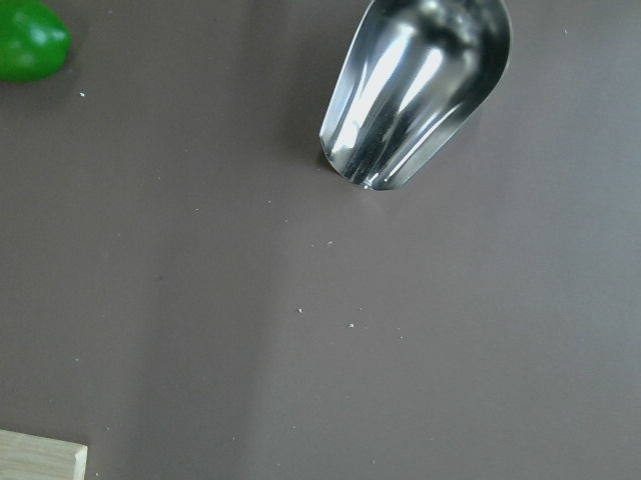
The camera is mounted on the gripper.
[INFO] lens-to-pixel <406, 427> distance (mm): 345
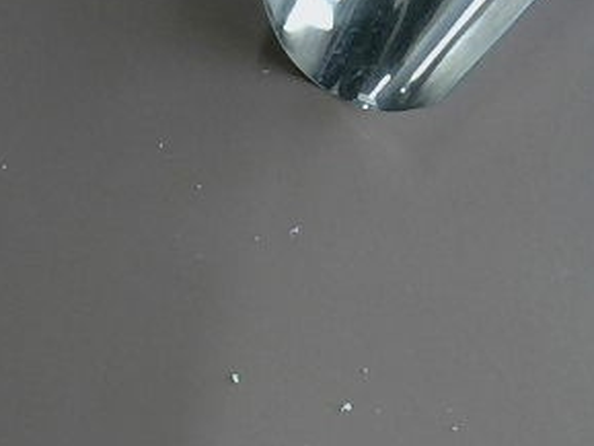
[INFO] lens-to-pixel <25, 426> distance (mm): 329
